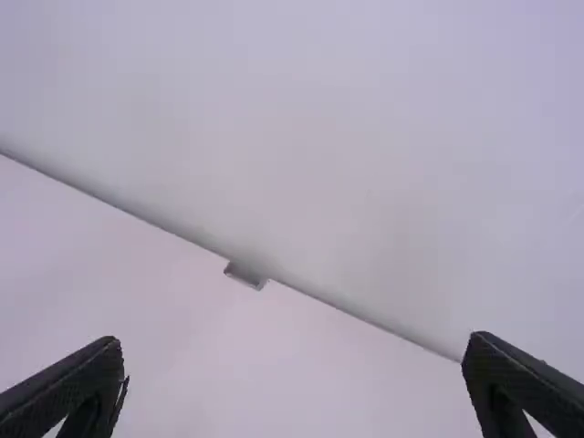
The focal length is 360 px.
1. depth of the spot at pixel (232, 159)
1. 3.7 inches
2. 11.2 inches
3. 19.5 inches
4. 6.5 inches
3
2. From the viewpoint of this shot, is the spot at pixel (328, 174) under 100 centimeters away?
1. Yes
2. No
1
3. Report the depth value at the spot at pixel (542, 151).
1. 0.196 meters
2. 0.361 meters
2
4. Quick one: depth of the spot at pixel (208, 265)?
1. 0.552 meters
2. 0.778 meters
1
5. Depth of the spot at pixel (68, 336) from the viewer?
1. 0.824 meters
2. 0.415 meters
2
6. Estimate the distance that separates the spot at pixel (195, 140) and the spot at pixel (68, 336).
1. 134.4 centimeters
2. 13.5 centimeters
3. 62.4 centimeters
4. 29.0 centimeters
4
